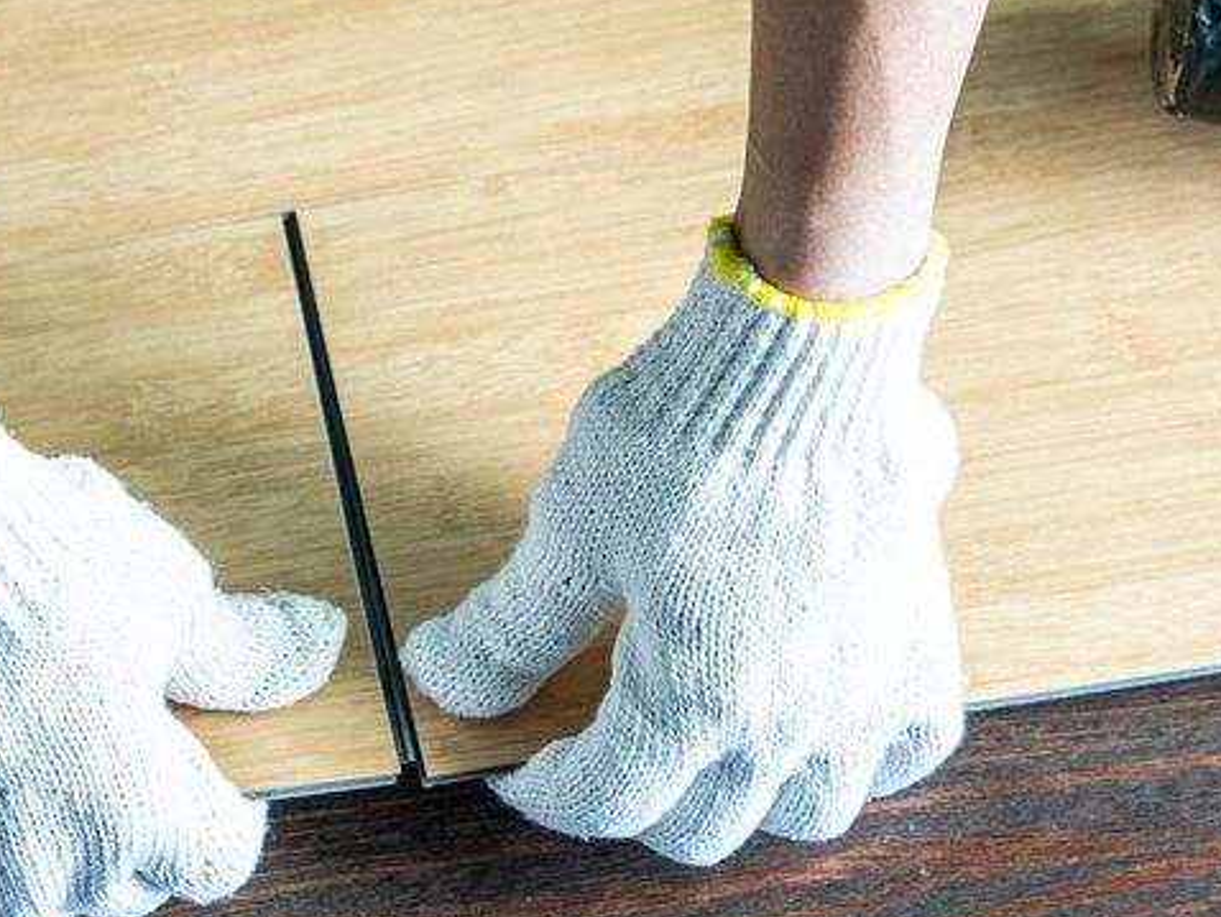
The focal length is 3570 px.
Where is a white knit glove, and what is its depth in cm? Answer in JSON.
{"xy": [734, 575], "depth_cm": 83.6}
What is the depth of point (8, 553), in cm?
81.0
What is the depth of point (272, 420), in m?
0.94
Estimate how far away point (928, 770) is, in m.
0.88
